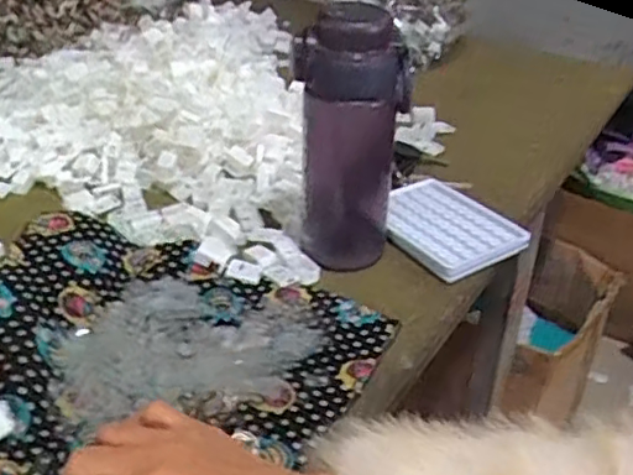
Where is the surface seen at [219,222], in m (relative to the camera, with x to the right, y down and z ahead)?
(-0.084, -0.013, 0.615)

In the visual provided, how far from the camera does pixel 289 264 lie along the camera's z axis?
58.8 cm

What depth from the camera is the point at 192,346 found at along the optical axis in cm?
50.8

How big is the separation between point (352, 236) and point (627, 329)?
1010 millimetres

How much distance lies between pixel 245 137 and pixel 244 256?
15.9cm

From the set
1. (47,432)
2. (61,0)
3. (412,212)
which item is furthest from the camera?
(61,0)

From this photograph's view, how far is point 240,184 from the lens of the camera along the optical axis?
0.701 metres

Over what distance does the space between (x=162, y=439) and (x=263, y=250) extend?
0.256 m

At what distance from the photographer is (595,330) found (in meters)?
1.101

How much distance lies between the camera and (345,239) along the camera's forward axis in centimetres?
60.1

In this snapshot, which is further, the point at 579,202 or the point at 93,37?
the point at 579,202

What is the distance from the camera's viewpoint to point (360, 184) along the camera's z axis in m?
0.590

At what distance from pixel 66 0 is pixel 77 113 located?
347 mm

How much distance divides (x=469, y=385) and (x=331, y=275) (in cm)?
55.5

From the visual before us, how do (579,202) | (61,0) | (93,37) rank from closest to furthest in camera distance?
(93,37) < (61,0) < (579,202)

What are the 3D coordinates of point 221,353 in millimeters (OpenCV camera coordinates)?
(-66, 81, 499)

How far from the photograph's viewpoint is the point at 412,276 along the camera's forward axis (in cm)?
58.8

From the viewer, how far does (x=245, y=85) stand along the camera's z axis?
76.9cm

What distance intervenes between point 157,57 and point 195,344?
39.3 centimetres

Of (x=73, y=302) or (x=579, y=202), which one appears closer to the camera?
(x=73, y=302)

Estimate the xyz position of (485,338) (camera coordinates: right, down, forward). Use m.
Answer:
(0.234, 0.140, 0.987)

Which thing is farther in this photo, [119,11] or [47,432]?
[119,11]

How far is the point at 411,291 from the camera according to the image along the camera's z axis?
56.9cm
